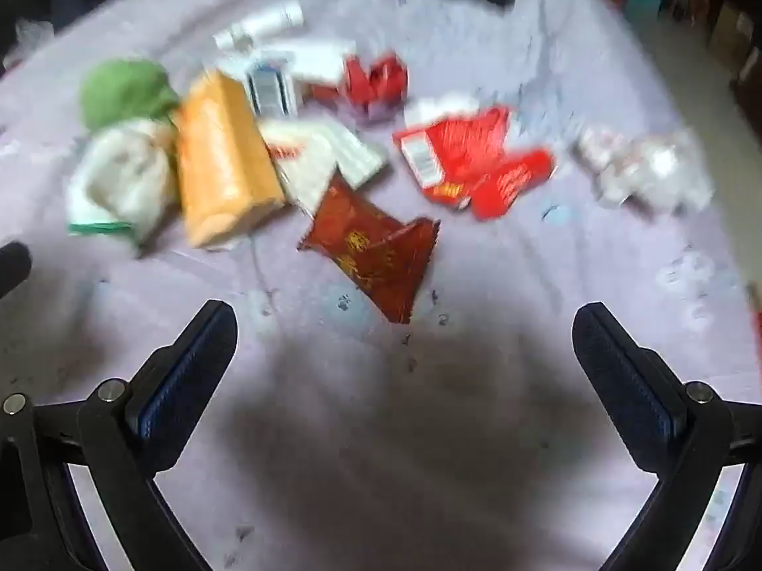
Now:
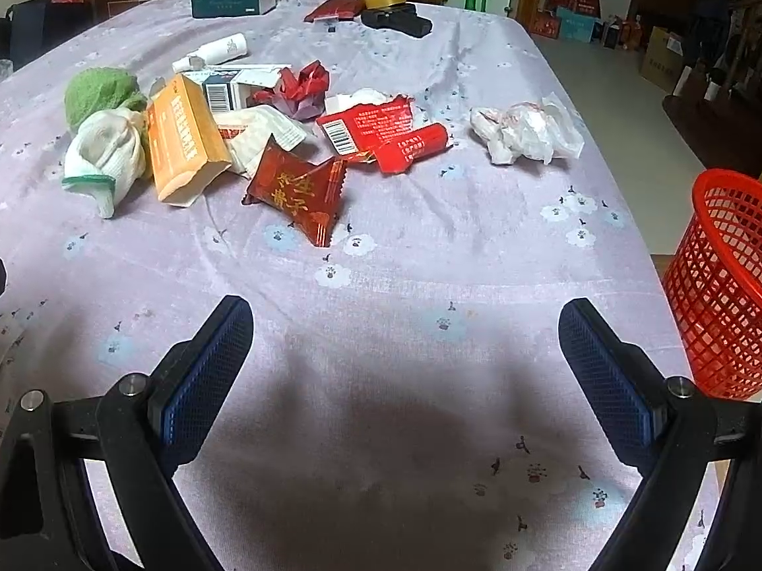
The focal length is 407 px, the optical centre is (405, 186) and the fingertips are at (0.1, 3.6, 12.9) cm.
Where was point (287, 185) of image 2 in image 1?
[357, 251]
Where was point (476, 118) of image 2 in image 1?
[586, 140]
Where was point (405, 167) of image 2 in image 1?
[503, 210]
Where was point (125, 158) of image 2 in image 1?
[147, 192]
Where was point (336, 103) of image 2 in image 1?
[417, 113]
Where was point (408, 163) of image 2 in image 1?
[506, 206]
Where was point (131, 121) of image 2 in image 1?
[155, 139]
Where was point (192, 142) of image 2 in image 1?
[231, 173]
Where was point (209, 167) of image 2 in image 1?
[253, 209]
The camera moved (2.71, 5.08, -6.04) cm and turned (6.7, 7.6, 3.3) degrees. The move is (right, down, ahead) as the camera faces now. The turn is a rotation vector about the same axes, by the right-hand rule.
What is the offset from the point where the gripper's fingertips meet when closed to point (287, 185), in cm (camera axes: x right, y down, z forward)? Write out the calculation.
Same point in image 1: (357, 251)
Lens distortion: small
With the camera's turn undone = (357, 251) rotated by (-6.7, -7.6, -3.3) degrees = (304, 308)
Disparity in y = 308 - 185 = 123 px
Pixels from centre = 308 - 186 = 122 px
Depth = (focal length * move down - pixels from centre * move ahead) / disparity = (407 * 5.08 - 122 * (-6.04)) / 123 = (2067.56 - (-736.88)) / 123 = 2804.44 / 123 = 22.8 cm
Right of the camera ~ -6.8 cm
Down from the camera ~ -0.1 cm
From the fingertips = (right, down, depth) - fingertips = (-6.8, -0.1, 22.8) - (0.1, 3.6, 12.9) = (-6.9, -3.7, 9.9) cm
Is that point where the fingertips would close? no
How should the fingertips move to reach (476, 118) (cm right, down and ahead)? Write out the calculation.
Same point in image 1: (586, 140)
Lens distortion: small
With the camera's turn undone = (586, 140) rotated by (-6.7, -7.6, -3.3) degrees = (522, 181)
Disparity in y = 181 - 118 = 63 px
Pixels from centre = 181 - 186 = -5 px
Depth = (focal length * move down - pixels from centre * move ahead) / disparity = (407 * 5.08 - (-5) * (-6.04)) / 63 = (2067.56 - 30.2) / 63 = 2037.36 / 63 = 32.3 cm
Right of the camera ~ 5.7 cm
Down from the camera ~ -5.6 cm
From the fingertips = (right, down, depth) - fingertips = (5.7, -5.6, 32.3) - (0.1, 3.6, 12.9) = (5.6, -9.2, 19.4) cm
Is that point where the fingertips would close? no
